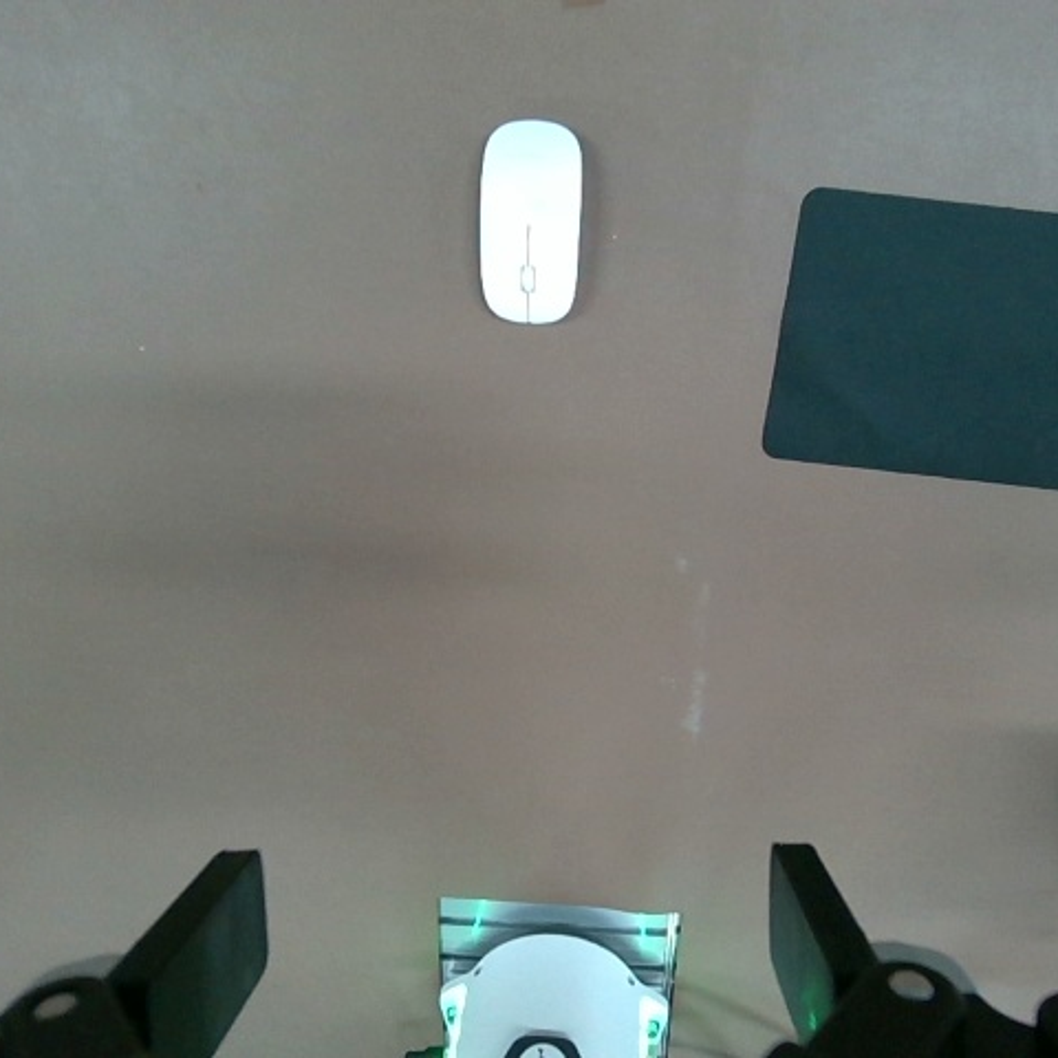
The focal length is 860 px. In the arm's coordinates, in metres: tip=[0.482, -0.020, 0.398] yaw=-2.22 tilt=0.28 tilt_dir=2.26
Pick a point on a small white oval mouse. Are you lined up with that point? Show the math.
Small white oval mouse: pixel (532, 170)
Spot straight below the gripper: (598, 411)
Error right in the picture: about -0.035 m
Error up in the picture: about 0.142 m
Picture right, in the arm's axes = (cos(yaw), sin(yaw)) = (cos(-2.22), sin(-2.22)) = (-0.605, -0.797)
Picture up, in the arm's axes = (-sin(yaw), cos(yaw)) = (0.797, -0.605)
Move = error right * picture right + error up * picture up = -0.035 * (-0.605, -0.797) + 0.142 * (0.797, -0.605) = (0.134, -0.058) m
Target = tip + move = (0.482, -0.020) + (0.134, -0.058) = (0.616, -0.078) m
Distance to move = sqrt(0.134^2 + (-0.058)^2) = 0.146 m
Lined up (within 0.02 m)? 0.146 >= 0.02, so no
